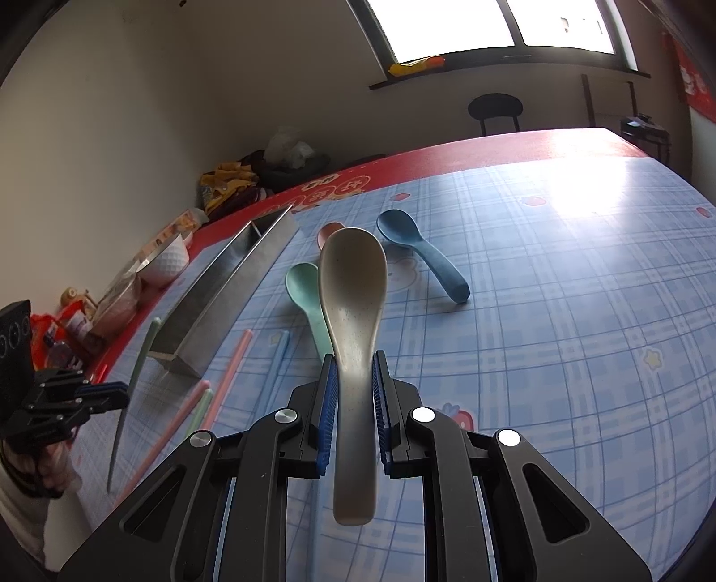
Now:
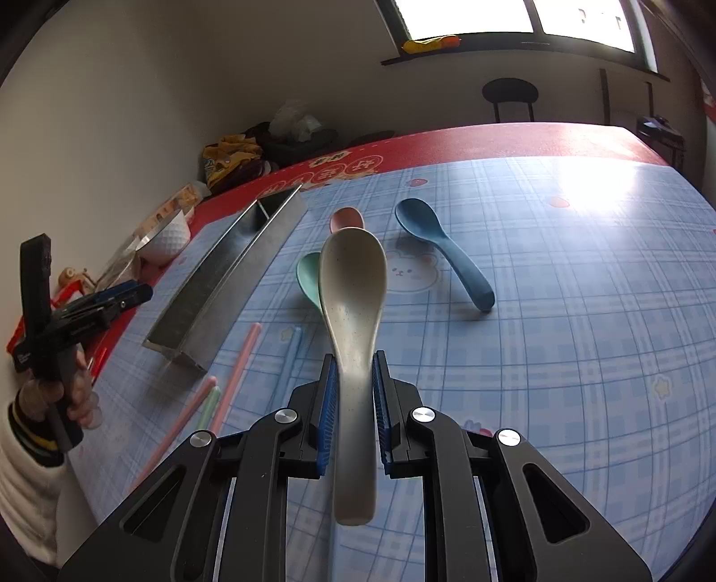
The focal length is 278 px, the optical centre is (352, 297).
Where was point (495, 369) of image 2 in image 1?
[472, 354]
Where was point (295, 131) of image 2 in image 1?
[288, 158]
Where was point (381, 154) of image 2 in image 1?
[368, 174]
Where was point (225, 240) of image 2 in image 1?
[221, 258]
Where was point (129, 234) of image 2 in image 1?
[130, 258]
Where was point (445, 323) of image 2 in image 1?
[423, 317]
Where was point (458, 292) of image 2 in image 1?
[435, 288]
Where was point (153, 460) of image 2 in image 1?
[147, 462]
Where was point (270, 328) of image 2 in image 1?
[261, 334]
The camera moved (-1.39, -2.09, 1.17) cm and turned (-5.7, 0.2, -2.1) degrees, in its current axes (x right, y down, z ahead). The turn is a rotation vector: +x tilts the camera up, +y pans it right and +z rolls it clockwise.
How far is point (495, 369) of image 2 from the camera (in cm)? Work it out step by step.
In image 1: (472, 354)
Lens distortion: too large to triangulate
Depth by eye: about 14.3 cm
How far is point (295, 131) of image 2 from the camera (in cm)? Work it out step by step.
In image 1: (288, 158)
Lens distortion: too large to triangulate
Depth by eye: about 100.6 cm
